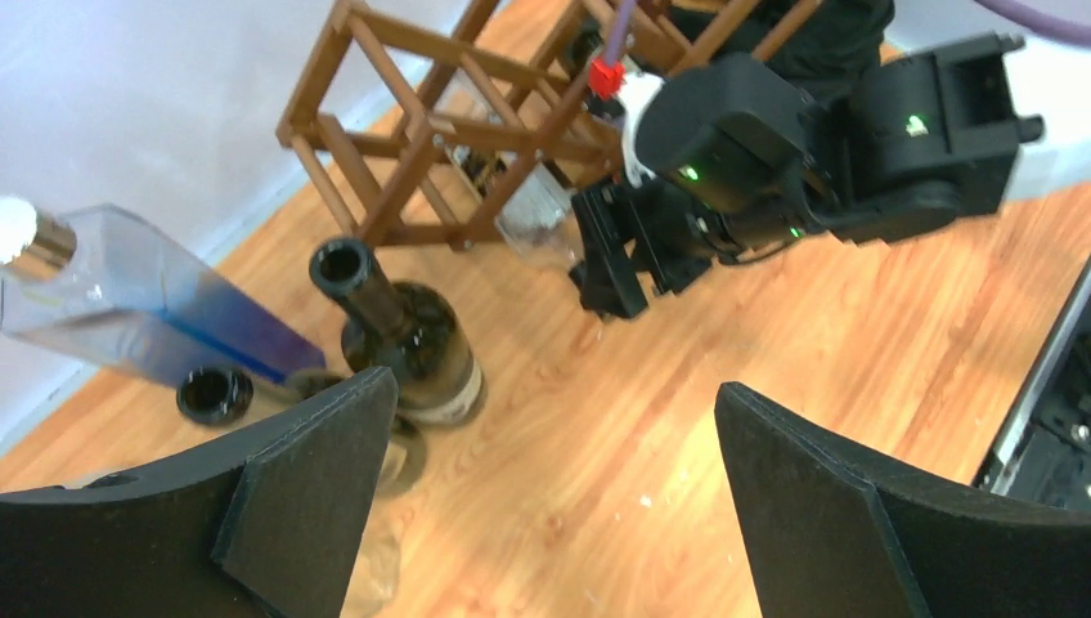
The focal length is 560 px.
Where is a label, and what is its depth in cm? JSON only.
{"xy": [448, 412], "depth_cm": 41.2}
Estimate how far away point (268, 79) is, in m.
0.52
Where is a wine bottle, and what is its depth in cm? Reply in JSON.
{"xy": [225, 398], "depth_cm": 23.1}
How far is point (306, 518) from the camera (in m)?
0.10
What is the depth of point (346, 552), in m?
0.12
